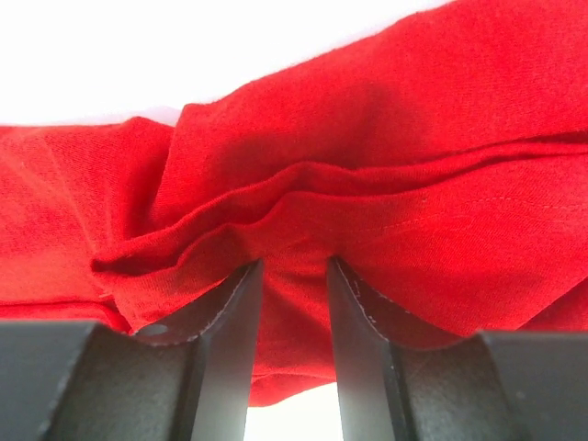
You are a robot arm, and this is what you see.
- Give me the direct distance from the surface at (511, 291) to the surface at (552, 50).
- 8.9 cm
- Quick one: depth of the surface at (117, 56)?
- 13.3 cm
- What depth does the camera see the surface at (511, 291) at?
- 14.4 cm
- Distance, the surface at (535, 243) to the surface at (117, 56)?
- 17.4 cm
